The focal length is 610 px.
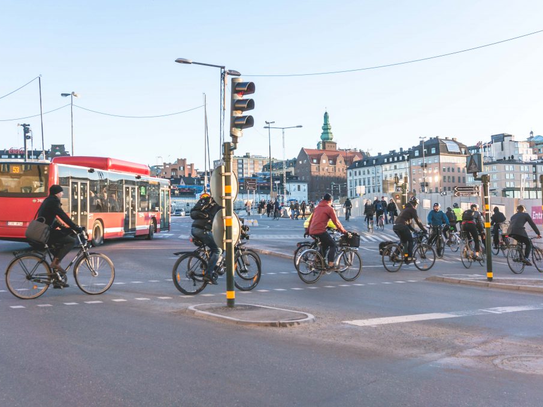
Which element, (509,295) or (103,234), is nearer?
(509,295)

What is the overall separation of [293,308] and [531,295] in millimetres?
4802

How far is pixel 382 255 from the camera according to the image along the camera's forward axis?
616 inches

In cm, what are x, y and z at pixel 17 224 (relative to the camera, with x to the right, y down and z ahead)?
(-787, 64, 1903)

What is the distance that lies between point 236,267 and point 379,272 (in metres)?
5.16

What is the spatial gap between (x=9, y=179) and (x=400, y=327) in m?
15.2

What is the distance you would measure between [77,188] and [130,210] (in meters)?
4.79

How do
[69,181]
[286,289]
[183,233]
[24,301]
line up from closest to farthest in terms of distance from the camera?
[24,301] → [286,289] → [69,181] → [183,233]

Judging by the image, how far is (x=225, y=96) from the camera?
18.9 m

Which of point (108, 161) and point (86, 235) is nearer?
point (86, 235)

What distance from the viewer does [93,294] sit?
10495 millimetres

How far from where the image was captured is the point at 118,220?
2391cm

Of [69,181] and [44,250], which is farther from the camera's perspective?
[69,181]

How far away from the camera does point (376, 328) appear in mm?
7662

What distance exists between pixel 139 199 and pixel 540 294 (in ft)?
59.3

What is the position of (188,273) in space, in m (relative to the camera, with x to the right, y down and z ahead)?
(-1.45, 1.23, 10.70)

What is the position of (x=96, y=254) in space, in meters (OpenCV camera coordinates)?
(-3.02, 0.87, 10.57)

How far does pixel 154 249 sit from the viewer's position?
69.9ft

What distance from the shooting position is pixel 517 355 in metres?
6.18

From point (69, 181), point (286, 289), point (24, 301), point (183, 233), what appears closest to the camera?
point (24, 301)

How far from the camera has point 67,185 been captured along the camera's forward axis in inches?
784

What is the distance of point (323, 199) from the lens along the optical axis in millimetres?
13263

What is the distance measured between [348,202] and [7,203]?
32.6 metres
